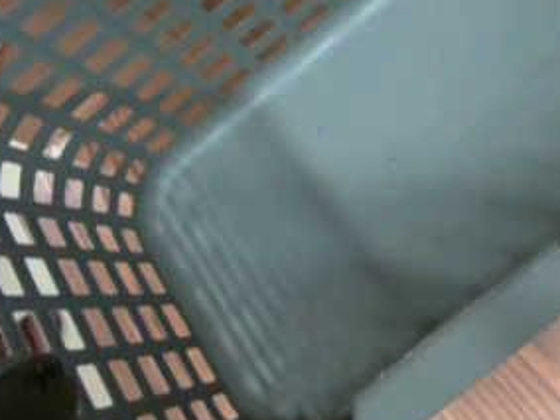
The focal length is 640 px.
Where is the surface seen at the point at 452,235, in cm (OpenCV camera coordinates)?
(11.8, 1.8, 42.6)

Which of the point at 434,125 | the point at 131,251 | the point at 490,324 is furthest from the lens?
the point at 131,251

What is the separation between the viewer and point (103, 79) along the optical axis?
0.420m

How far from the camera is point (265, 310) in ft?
1.557

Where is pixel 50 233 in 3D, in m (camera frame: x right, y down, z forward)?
(-0.140, 0.014, 0.441)

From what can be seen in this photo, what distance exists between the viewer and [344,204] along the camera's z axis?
460 millimetres

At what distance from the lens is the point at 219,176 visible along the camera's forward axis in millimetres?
502

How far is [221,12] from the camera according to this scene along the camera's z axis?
0.415m

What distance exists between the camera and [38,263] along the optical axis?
422mm

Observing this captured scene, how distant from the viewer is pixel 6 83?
15.29 inches

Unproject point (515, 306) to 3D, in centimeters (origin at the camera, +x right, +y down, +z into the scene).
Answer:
(6.1, 2.5, 16.0)

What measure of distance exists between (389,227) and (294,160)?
0.289 feet

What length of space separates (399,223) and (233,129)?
14.9 cm

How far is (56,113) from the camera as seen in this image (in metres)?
0.421

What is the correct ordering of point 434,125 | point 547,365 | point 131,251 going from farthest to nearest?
point 131,251 → point 434,125 → point 547,365

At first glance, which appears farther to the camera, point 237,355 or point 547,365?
point 237,355

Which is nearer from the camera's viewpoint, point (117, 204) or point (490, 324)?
point (490, 324)

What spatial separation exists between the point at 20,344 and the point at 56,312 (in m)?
0.054

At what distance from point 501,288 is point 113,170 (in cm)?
37.0

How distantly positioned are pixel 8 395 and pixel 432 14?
42.4 cm

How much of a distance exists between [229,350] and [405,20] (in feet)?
0.884

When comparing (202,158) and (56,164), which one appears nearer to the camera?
(56,164)

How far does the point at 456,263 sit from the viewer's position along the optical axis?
1.388 feet
